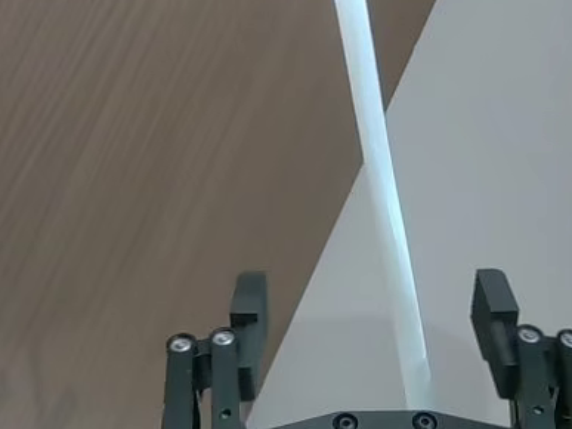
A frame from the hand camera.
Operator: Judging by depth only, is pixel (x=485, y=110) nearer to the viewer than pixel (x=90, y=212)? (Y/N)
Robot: N
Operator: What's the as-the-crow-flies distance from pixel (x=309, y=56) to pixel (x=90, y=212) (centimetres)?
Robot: 24.8 centimetres
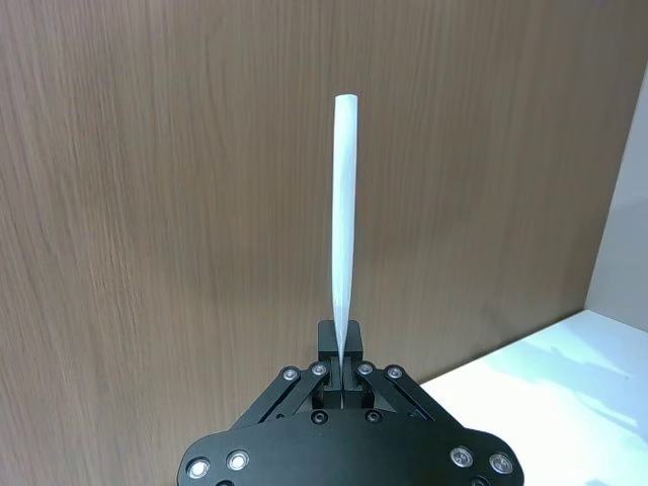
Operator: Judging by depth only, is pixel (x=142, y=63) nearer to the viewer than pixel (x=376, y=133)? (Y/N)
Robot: Y
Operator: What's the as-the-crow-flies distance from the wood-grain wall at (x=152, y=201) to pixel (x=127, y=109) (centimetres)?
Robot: 6.2 centimetres
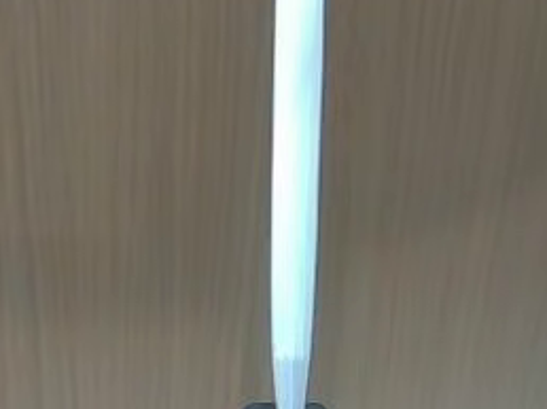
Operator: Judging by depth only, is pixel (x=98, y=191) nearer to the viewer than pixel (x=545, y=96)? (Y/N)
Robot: Y
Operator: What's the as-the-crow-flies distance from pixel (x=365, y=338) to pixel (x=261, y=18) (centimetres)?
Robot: 16.4 centimetres
